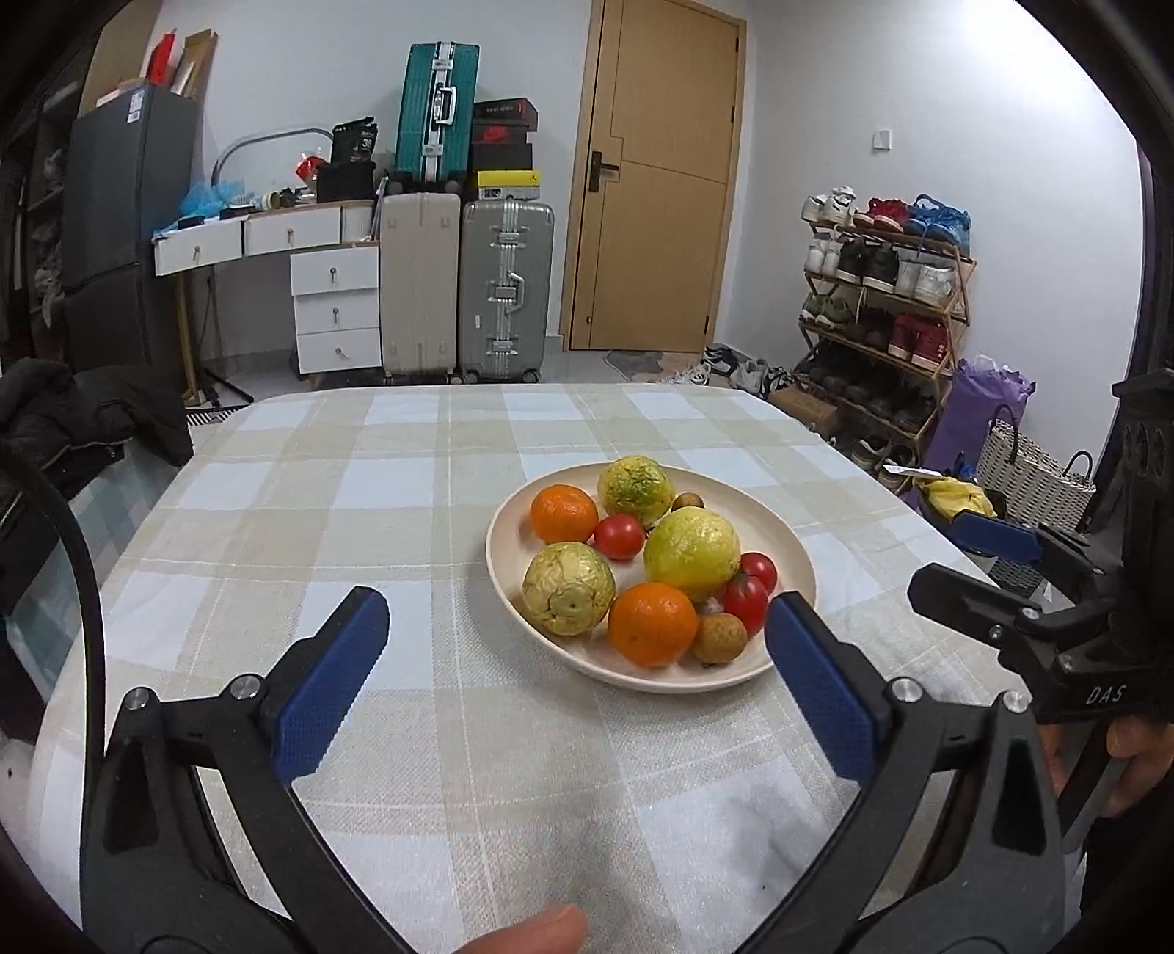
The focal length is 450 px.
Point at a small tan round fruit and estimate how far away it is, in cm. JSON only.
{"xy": [719, 643], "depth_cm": 23.1}
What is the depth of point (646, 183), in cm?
238.5
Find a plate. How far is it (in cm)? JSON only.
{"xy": [511, 544], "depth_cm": 31.5}
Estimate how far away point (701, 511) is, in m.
0.28
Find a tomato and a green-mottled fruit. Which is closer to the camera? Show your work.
Tomato: pixel (617, 534), depth: about 31.6 cm
Green-mottled fruit: pixel (569, 588), depth: about 23.0 cm
Depths: 23.0 < 31.6
Closer: green-mottled fruit
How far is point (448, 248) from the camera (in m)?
1.82
